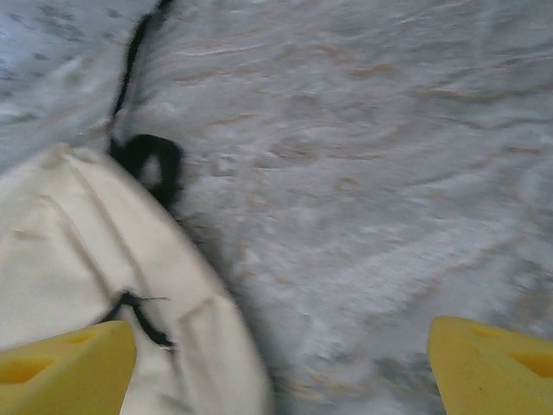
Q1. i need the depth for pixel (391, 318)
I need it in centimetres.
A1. ~21.0 centimetres.

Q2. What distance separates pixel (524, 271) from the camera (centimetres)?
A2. ~19.1 centimetres.

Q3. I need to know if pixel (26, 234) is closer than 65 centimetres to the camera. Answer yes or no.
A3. Yes.

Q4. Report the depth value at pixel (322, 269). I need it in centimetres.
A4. ~23.4 centimetres.

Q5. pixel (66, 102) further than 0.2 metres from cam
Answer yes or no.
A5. Yes.

